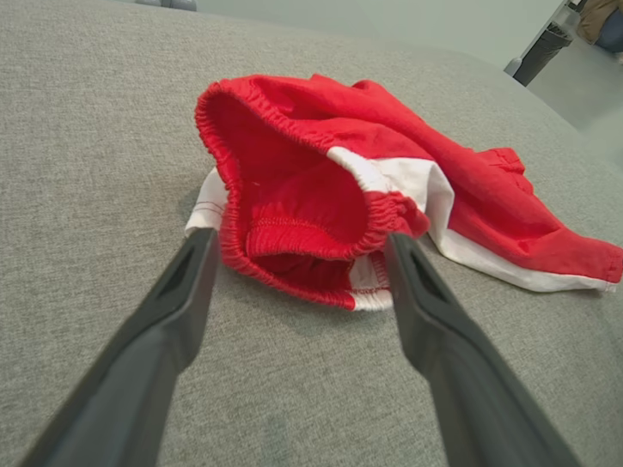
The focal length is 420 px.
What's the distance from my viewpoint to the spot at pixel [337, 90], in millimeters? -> 187 millimeters.
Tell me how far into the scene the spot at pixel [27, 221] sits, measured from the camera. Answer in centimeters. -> It's 16.8 centimeters away.
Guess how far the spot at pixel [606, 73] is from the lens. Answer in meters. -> Close to 2.559 meters.
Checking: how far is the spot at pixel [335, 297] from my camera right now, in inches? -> 7.3 inches, roughly.
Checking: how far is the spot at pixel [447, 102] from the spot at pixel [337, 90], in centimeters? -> About 26.4 centimeters.
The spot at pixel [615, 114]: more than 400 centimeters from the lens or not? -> no
